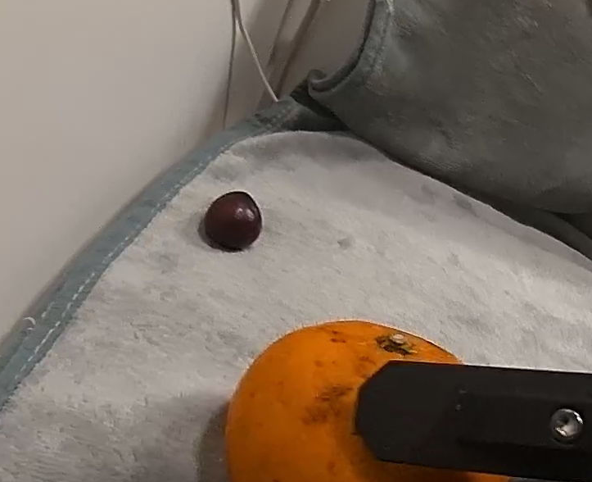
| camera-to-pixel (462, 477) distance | 0.090 meters |
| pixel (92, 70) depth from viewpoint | 0.147 meters |
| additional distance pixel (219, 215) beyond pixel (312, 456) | 0.109 meters |
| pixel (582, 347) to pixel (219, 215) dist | 0.192 meters |
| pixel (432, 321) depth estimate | 0.205 meters |
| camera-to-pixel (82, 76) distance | 0.143 meters |
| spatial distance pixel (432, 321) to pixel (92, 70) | 0.163 meters |
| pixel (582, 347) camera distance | 0.229 meters |
